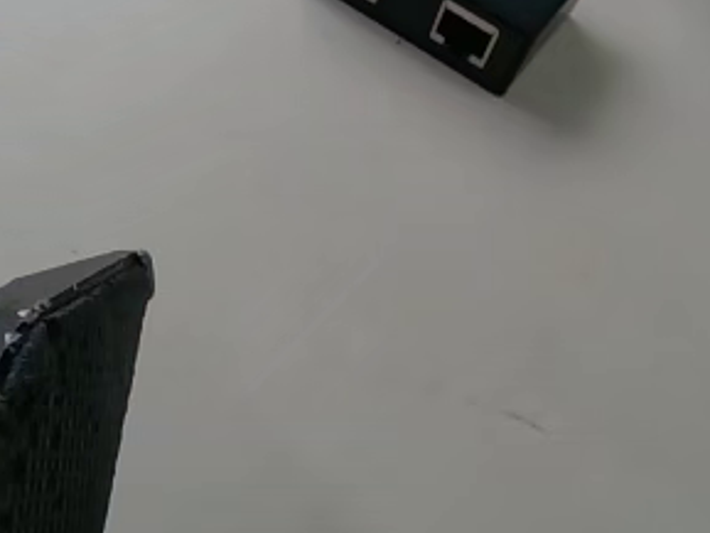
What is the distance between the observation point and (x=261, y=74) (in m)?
0.198

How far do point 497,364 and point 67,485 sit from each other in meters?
0.102

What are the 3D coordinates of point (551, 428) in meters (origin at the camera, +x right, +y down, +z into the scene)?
(0.033, 0.027, 0.164)

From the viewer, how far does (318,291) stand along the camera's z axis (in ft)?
0.551

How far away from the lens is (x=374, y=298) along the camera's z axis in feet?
0.561

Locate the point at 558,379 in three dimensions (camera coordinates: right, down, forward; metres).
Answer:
(0.036, 0.020, 0.170)

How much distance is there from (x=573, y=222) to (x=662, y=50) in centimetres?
7.3

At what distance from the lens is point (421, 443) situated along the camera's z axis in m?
0.155

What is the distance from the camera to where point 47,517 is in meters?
0.076

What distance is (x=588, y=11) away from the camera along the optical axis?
0.244 m

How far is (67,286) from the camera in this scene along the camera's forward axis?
0.276ft

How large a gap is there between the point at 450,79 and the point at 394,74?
0.013 m

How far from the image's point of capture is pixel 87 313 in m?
0.084

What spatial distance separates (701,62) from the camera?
24.4 cm

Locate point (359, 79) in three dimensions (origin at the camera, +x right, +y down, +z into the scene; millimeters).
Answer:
(1, -40, 206)
